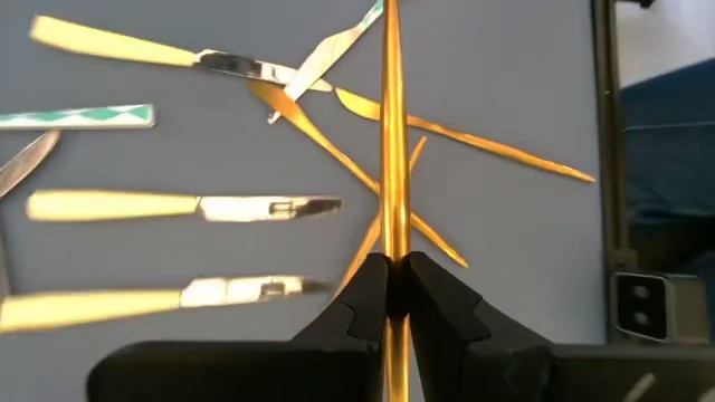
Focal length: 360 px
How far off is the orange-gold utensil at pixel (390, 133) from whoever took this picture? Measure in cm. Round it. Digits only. 10
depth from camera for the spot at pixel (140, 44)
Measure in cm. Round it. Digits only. 27
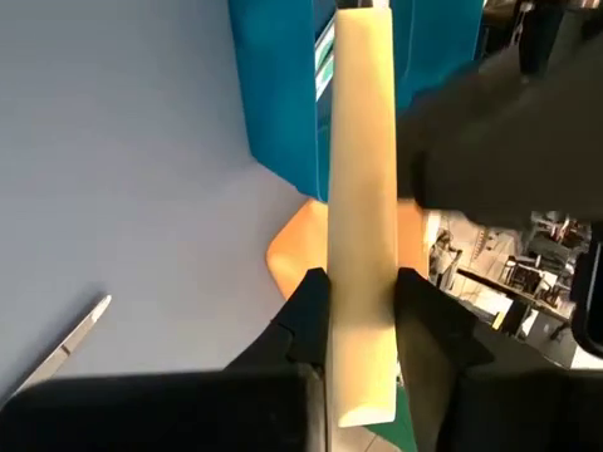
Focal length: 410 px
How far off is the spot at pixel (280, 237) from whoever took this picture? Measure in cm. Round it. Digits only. 36
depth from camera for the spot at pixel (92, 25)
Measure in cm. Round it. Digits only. 19
